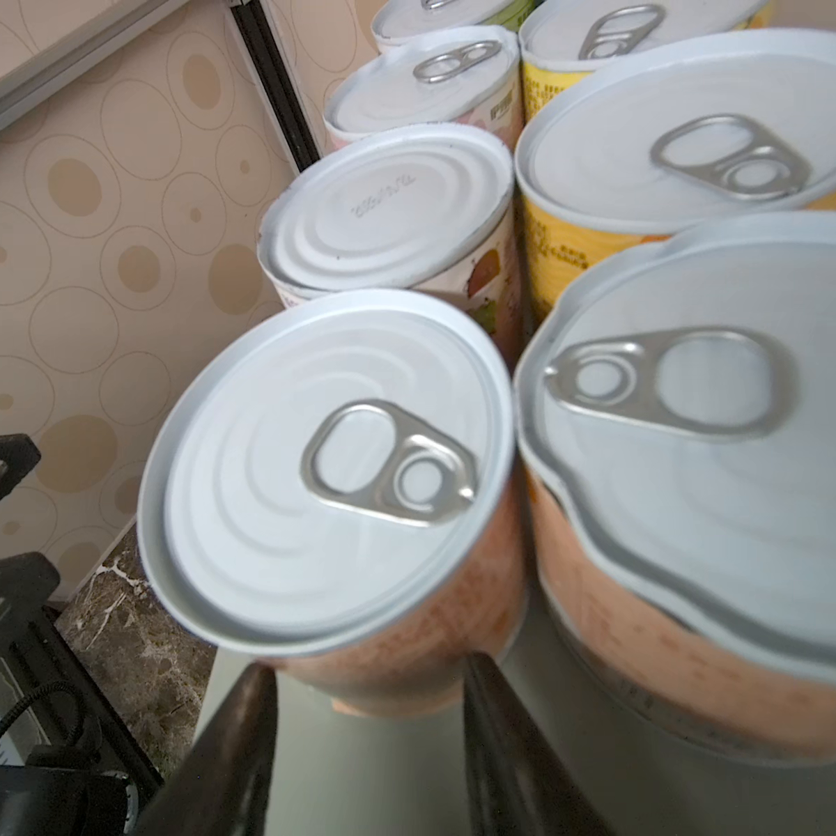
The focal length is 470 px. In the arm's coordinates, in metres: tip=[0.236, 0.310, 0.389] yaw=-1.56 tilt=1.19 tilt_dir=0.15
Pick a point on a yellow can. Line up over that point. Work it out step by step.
Yellow can: at (715, 126)
Where the gripper would land: (364, 681)
Gap right in the image ≈ 0.097 m
Gap up in the image ≈ 0.093 m
Image right, in the arm's axes = (cos(yaw), sin(yaw)) = (cos(-1.56), sin(-1.56)) = (0.011, -1.000)
Image up, in the arm's axes = (-sin(yaw), cos(yaw)) = (1.000, 0.011)
Move = gap right × image right + gap up × image up = 0.097 × (0.011, -1.000) + 0.093 × (1.000, 0.011) = (0.094, -0.096) m
Target = tip + move = (0.236, 0.310) + (0.094, -0.096) = (0.330, 0.214) m
Length of the move = √(0.094² + (-0.096)²) = 0.134 m
Lined up to begin with (within 0.02 m)? 0.134 ≥ 0.02, so no
